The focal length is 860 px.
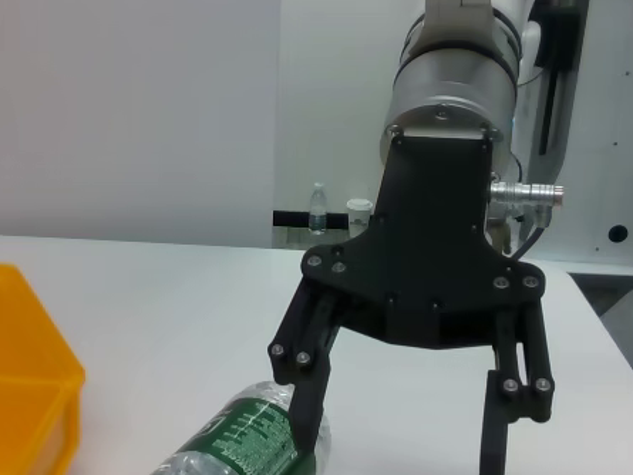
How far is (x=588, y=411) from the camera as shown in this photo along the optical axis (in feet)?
1.851

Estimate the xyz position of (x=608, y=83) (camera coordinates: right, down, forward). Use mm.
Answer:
(620, -331, 1906)

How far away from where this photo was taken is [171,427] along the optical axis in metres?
0.514

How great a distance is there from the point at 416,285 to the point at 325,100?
7.572 ft

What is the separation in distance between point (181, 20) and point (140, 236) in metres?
0.209

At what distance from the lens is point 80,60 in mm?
755

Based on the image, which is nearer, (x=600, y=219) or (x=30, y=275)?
(x=30, y=275)

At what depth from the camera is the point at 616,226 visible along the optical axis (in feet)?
6.654

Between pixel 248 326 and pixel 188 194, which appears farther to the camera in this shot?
pixel 188 194

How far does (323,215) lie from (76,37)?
1.991 metres

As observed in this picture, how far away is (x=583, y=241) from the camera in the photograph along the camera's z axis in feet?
6.666

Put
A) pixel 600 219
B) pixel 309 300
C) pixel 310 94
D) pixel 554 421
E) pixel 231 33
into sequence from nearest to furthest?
pixel 309 300 < pixel 554 421 < pixel 231 33 < pixel 600 219 < pixel 310 94

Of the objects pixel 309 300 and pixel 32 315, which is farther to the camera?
pixel 32 315

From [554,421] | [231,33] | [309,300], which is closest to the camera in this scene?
[309,300]

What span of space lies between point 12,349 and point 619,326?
1.846 meters

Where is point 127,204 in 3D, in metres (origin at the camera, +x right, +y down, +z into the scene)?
(-0.178, -0.032, 0.807)

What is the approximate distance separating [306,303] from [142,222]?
51.3cm

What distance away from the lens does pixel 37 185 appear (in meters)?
0.796

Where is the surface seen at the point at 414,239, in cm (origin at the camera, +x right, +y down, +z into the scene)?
(3.7, 0.1, 33.4)

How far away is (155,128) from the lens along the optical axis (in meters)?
0.782

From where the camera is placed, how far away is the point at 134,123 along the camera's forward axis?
77.9cm

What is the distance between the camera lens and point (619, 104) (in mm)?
1924

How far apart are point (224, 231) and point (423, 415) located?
0.339m
